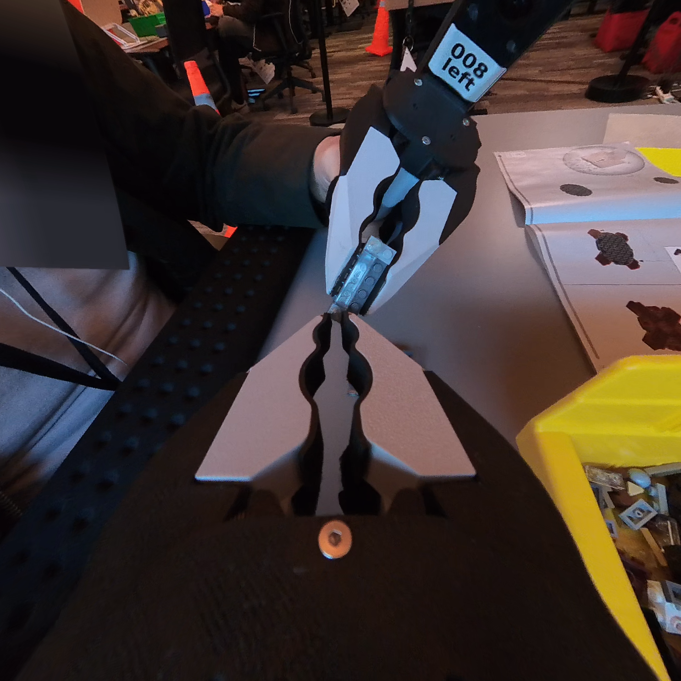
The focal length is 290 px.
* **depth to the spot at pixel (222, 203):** 33.5cm
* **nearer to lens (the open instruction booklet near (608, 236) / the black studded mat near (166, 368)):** The black studded mat
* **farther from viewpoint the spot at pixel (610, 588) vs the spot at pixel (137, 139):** The spot at pixel (137, 139)
